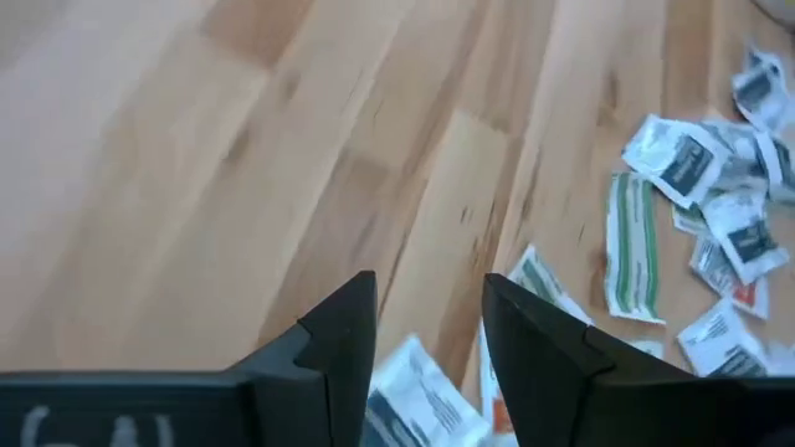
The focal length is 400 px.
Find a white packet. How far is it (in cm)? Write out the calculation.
Pixel: (735, 215)
Opposite edges: (729, 192), (764, 273)
Size in the image = sqrt((764 - 729)**2 + (273 - 192)**2) = 88 px
True size ~ 5.3 cm
Distance from the camera = focal length * true size / size in the image = 400 * 5.3 / 88 = 24.1 cm
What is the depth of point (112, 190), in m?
0.15
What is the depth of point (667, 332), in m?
0.21
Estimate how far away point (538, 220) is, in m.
0.21
